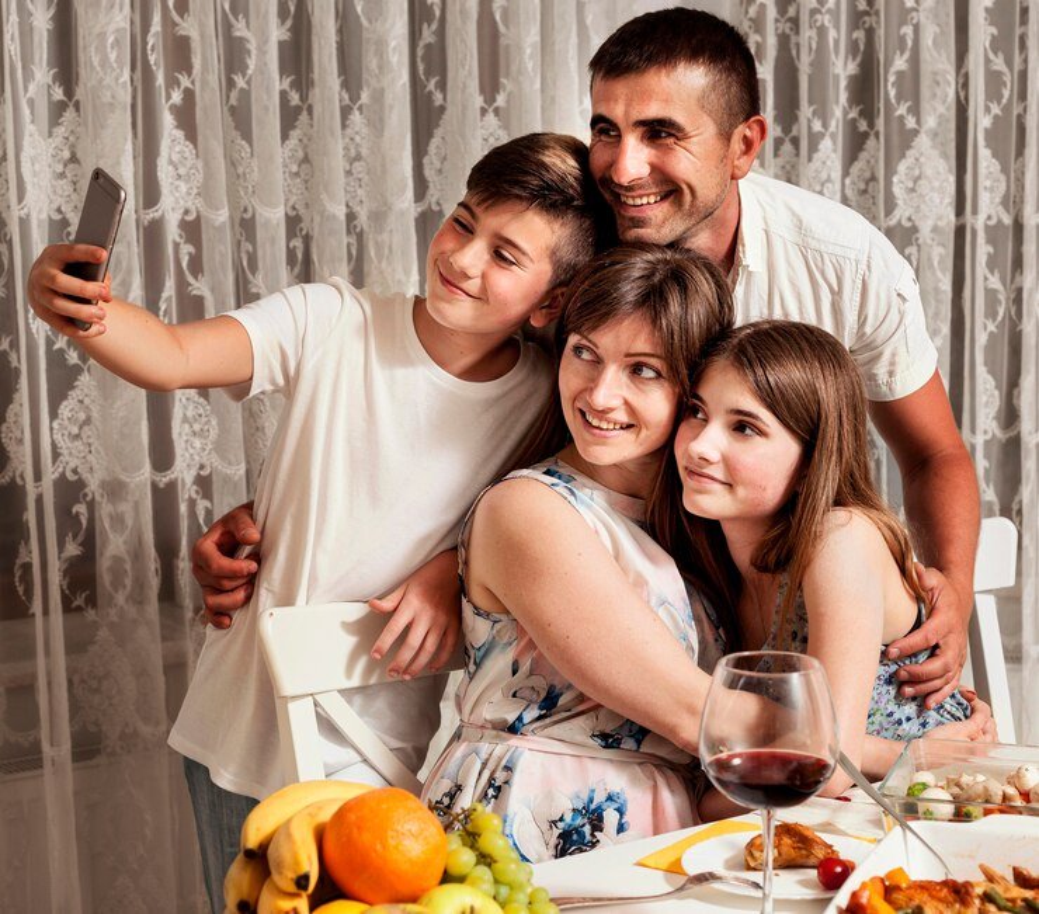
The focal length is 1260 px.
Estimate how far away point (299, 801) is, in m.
0.91
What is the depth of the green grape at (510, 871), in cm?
90.1
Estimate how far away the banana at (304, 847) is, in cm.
84.0
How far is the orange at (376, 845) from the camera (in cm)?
84.2
